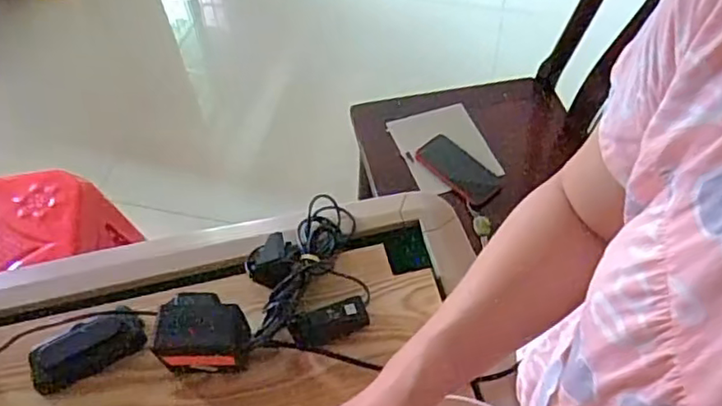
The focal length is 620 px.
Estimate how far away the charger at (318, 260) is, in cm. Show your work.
Opposite edges: (325, 193), (326, 356)
Physical size parallel to the image plane ≈ 17.1 cm
Size in the image = √((326 − 325)² + (356 − 193)²) = 163 px
Depth = focal length × physical size / size in the image = 620 × 17.1 / 163 = 65.0 cm
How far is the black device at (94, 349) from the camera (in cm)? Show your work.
Opposite edges: (30, 375), (144, 323)
Physical size parallel to the image plane ≈ 12.4 cm
Size in the image = √((144 − 30)² + (375 − 323)²) = 125 px
Depth = focal length × physical size / size in the image = 620 × 12.4 / 125 = 61.5 cm
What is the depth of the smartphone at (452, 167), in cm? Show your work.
Opposite edges: (426, 142), (493, 197)
Physical size parallel to the image plane ≈ 16.2 cm
Size in the image = √((493 − 426)² + (197 − 142)²) = 87 px
Depth = focal length × physical size / size in the image = 620 × 16.2 / 87 = 115.4 cm
